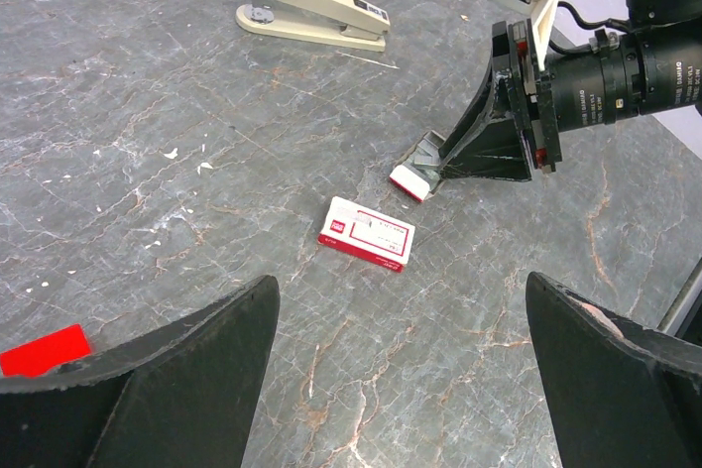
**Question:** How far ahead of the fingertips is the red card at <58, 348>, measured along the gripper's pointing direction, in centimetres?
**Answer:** 0.6 cm

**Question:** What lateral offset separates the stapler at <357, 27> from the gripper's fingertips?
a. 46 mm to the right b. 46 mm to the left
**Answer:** b.

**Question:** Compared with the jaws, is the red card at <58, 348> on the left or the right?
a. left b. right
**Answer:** a.

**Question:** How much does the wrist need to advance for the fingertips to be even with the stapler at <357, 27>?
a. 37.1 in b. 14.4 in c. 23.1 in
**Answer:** b.

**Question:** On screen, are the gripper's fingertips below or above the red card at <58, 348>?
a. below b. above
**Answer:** b.

